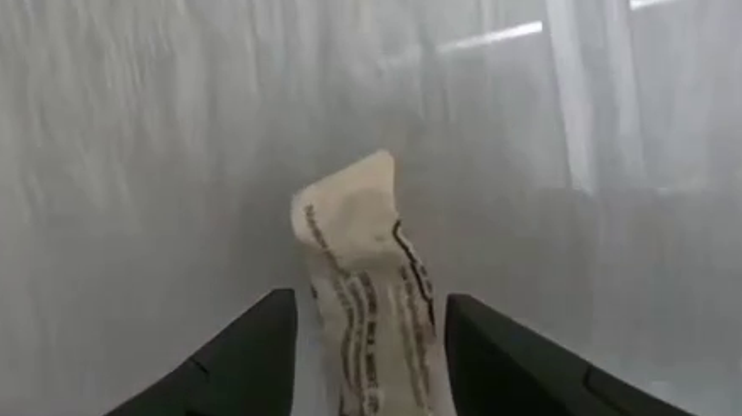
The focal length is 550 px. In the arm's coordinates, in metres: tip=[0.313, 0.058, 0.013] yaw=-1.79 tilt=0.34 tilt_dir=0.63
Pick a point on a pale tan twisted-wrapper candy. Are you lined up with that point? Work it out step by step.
Pale tan twisted-wrapper candy: pixel (356, 251)
Going straight down, the gripper lands at: (379, 313)
Gap right in the picture: about -0.005 m
Gap up in the picture: about 0.012 m
Picture right, in the arm's axes = (cos(yaw), sin(yaw)) = (cos(-1.79), sin(-1.79)) = (-0.217, -0.976)
Picture up, in the arm's axes = (-sin(yaw), cos(yaw)) = (0.976, -0.217)
Move = gap right * picture right + gap up * picture up = -0.005 * (-0.217, -0.976) + 0.012 * (0.976, -0.217) = (0.013, 0.002) m
Target = tip + move = (0.313, 0.058) + (0.013, 0.002) = (0.326, 0.060) m
Length of the move = sqrt(0.013^2 + 0.002^2) = 0.013 m
Lined up (within 0.02 m)? 0.013 < 0.02, so yes
